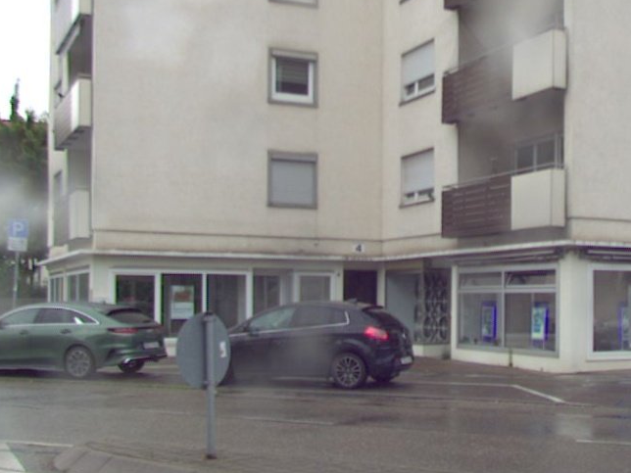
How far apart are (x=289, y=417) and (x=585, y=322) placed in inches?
351

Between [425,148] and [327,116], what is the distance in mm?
3391

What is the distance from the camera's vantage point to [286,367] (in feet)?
55.4

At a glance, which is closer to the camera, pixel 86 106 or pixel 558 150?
pixel 558 150

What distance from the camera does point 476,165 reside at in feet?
79.7

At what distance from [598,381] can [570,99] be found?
565 cm

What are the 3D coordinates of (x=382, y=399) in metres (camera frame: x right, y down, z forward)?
(1.11, 2.56, 15.70)

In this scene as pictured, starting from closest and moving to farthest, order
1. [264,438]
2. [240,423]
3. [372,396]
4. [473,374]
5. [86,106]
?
[264,438] → [240,423] → [372,396] → [473,374] → [86,106]

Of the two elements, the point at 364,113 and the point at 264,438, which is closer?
the point at 264,438

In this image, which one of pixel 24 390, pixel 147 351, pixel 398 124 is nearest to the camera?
pixel 24 390

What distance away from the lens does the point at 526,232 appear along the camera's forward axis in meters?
20.6

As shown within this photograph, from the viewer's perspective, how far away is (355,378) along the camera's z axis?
16.3 meters

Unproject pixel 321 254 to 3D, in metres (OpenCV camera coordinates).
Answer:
(0.23, 0.49, 27.40)

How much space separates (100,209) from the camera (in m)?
25.2

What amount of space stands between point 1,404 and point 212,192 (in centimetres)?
1252

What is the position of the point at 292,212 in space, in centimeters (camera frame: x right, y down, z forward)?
(-59, -64, 2705)

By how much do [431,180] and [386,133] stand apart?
2.98 m

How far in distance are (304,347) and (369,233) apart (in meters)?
11.5

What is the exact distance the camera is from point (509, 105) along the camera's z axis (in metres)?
21.6

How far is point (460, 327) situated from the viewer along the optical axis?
23.7 meters

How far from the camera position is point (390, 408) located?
1440cm

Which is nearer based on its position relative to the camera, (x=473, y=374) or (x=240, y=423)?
(x=240, y=423)

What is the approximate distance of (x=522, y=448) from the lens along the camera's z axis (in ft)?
32.3
